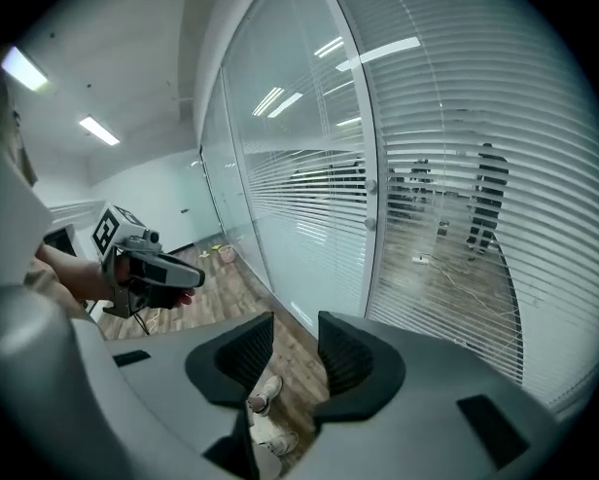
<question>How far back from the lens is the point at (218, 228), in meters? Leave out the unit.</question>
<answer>3.85</answer>
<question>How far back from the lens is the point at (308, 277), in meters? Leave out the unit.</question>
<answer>0.98</answer>
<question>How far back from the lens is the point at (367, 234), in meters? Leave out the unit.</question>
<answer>0.53</answer>
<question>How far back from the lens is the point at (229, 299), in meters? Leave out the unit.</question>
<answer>1.78</answer>
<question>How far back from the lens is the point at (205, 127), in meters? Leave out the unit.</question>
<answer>1.91</answer>
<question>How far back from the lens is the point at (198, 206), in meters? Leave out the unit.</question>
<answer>3.39</answer>
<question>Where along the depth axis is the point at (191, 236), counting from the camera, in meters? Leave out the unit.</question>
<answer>3.39</answer>
